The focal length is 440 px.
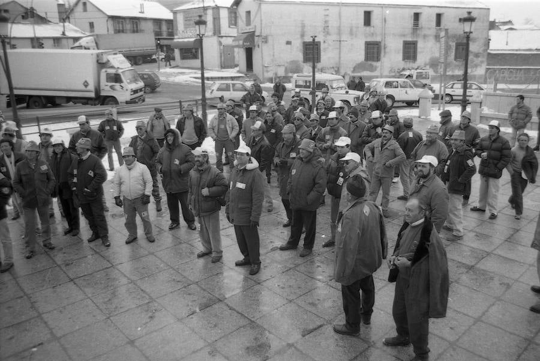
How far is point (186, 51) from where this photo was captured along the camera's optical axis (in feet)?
164

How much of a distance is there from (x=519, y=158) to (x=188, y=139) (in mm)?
7238

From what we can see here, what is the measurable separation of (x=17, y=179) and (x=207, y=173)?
10.6 ft

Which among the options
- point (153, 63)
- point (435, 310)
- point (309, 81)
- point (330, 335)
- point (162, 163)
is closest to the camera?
point (435, 310)

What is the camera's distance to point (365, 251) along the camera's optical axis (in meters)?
4.57

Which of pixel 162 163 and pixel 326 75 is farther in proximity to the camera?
pixel 326 75

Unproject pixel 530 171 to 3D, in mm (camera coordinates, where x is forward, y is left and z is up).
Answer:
(7938, -4687, 162)

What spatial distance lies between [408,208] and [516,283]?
2853mm

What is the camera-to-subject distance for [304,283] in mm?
6059

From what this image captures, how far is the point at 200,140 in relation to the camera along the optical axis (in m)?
11.0

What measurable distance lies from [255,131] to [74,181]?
11.4 feet

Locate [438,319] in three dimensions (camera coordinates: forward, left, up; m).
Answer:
(5.11, -1.95, -1.61)

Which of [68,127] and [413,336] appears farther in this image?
[68,127]

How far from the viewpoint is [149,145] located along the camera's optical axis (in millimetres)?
9016

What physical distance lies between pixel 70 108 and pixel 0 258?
18.1 m

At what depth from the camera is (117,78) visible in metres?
23.9

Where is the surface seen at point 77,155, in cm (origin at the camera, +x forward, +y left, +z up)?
(835, 364, 48)

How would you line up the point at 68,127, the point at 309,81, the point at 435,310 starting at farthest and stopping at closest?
the point at 309,81, the point at 68,127, the point at 435,310

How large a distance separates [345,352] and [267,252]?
8.94 ft

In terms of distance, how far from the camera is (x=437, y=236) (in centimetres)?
416

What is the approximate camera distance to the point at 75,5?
60.4 m

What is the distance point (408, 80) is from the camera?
25562 mm

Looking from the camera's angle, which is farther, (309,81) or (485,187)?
(309,81)
